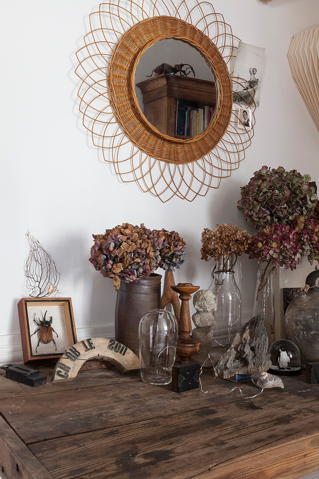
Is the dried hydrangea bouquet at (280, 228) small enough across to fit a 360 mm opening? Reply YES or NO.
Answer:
YES
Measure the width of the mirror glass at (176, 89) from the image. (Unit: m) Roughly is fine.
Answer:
0.29 m
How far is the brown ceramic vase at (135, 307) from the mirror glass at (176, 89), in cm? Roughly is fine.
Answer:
64 cm
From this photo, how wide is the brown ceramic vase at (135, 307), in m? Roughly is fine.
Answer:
0.10 m
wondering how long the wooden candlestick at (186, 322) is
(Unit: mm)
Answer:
196 mm
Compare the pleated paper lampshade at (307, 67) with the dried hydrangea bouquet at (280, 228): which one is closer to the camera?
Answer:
The dried hydrangea bouquet
